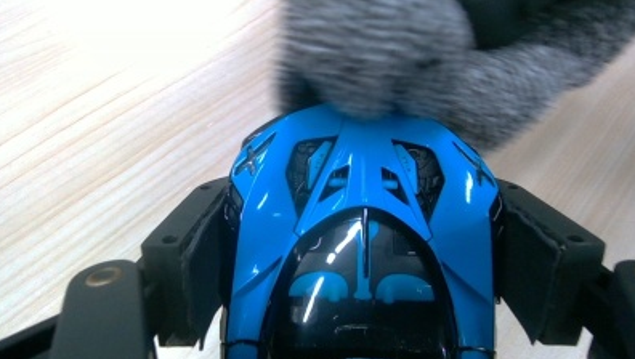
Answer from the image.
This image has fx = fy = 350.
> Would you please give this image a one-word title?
Car
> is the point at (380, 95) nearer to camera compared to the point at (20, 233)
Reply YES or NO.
YES
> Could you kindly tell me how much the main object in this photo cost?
I'm afraid I can't tell its price from the photo.
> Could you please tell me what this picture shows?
A shiny blue toy car sits between black gripper jaws above a pale wood-grain surface, with a blurry, fuzzy grey item beside it.
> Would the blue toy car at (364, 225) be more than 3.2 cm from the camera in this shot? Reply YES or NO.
YES
